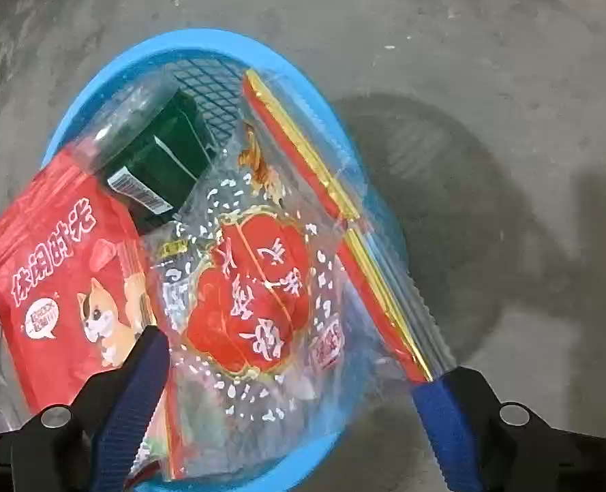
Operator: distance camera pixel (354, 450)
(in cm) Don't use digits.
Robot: Thirty-seven centimetres.
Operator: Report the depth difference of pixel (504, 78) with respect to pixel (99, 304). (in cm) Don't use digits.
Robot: Ten centimetres.
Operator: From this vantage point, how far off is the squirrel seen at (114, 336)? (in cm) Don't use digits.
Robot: Nineteen centimetres.
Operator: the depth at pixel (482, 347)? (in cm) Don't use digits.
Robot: Thirty-two centimetres.
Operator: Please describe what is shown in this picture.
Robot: A gripper with black and blue fingers is positioned at a blue plastic basket on a gray floor, which holds a red snack package, a clear bag with red and white printing, and a green container with a clear upper part.
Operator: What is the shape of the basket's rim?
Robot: Round or oval
